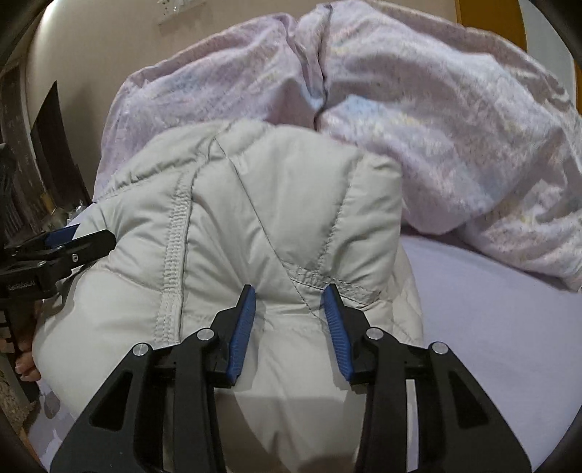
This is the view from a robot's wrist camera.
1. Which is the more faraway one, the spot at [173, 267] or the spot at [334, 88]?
The spot at [334, 88] sits farther back.
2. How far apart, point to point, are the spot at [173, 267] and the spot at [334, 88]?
286 millimeters or so.
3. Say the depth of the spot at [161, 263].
That's 106 millimeters.
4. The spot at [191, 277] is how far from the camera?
Around 106 millimeters.
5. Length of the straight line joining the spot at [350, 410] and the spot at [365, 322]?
approx 38 millimeters
